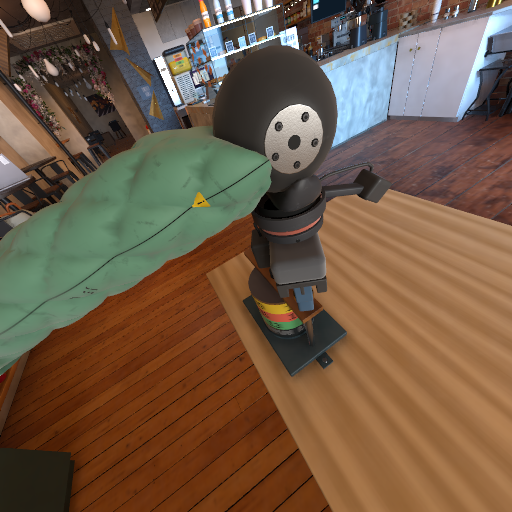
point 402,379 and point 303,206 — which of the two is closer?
point 303,206

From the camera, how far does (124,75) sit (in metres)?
3.61

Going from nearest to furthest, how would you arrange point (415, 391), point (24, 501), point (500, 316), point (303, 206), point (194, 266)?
point (303, 206) < point (415, 391) < point (500, 316) < point (24, 501) < point (194, 266)

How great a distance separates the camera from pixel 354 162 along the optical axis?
267.1cm

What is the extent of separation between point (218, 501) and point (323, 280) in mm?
1272

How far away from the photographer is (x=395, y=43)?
2.74 meters

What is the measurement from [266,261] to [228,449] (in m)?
1.23

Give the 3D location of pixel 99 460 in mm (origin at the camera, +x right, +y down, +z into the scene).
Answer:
(-839, 1097, 1116)

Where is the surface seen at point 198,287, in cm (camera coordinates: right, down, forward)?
(-50.6, 27.7, 183.2)

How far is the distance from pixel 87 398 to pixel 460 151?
3991 millimetres

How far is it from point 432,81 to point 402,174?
5.222 feet

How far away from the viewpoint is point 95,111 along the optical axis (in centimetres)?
1115.4

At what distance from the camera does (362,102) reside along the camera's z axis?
2967 mm

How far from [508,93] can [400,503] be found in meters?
4.27

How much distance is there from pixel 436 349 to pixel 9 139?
5.44m

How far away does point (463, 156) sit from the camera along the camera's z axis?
2.15 meters

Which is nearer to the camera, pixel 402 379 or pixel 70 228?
pixel 70 228

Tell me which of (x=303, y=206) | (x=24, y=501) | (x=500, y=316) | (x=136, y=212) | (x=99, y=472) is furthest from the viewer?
(x=99, y=472)

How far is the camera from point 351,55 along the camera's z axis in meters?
2.54

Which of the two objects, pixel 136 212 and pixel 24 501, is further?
pixel 24 501

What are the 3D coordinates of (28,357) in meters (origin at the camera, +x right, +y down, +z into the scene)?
(-1.947, 0.869, 1.780)

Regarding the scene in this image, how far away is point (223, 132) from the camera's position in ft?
0.43

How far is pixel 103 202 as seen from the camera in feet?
0.43
